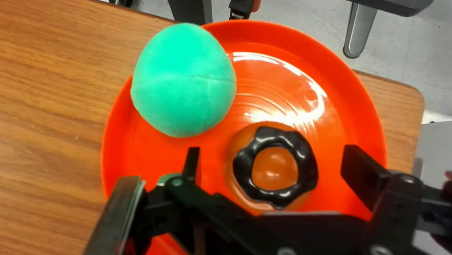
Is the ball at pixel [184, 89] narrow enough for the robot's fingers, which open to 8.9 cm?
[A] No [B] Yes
[B] Yes
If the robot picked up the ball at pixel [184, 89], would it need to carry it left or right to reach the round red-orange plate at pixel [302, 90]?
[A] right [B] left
[A] right
